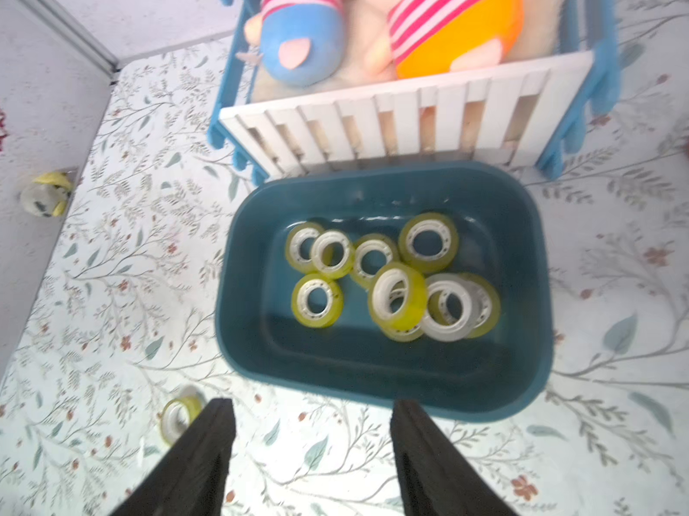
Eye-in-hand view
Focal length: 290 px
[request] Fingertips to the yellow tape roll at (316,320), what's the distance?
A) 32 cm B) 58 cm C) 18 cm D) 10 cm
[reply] C
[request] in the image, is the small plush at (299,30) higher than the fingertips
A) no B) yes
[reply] B
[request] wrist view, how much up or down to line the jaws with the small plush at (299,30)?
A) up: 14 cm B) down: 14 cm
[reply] A
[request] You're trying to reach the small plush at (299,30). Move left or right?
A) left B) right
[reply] A
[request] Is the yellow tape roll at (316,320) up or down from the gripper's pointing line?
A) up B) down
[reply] B
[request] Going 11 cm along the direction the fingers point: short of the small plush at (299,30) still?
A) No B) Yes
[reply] B
